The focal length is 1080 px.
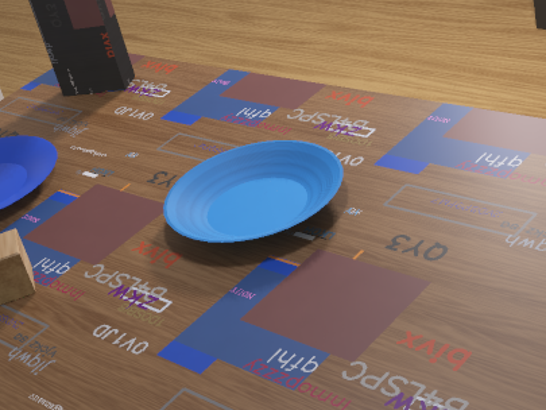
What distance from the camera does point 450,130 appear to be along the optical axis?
105.7 cm

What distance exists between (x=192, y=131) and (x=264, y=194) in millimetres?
188

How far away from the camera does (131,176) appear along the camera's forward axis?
1126mm

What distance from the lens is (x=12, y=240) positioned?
975mm

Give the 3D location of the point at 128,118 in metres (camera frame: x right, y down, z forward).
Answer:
(-0.167, -0.101, 1.246)

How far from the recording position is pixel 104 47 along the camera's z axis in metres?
1.286

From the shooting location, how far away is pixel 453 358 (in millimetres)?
788

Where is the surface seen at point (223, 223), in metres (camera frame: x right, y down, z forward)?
(-0.046, 0.017, 1.001)

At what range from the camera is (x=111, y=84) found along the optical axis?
51.71 inches

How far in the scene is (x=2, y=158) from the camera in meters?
1.217

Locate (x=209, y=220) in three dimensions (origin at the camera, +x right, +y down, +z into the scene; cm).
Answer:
(-5.9, 1.4, 101.0)

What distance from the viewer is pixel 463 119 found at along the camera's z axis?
106.9cm

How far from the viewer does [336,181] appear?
98.3 cm
